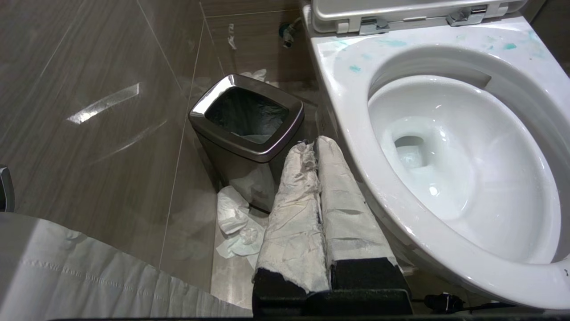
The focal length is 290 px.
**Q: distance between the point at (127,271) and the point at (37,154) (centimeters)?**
About 14.9 cm

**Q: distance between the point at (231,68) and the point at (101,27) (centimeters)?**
About 68.2 cm

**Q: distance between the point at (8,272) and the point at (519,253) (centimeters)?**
About 52.4 cm

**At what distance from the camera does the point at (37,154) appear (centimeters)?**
About 27.0 cm

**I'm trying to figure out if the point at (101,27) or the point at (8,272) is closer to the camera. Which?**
The point at (8,272)

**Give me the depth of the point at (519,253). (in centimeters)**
About 38.9 cm

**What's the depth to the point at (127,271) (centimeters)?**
About 22.8 cm

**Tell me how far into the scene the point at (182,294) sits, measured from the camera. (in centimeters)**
About 32.6 cm

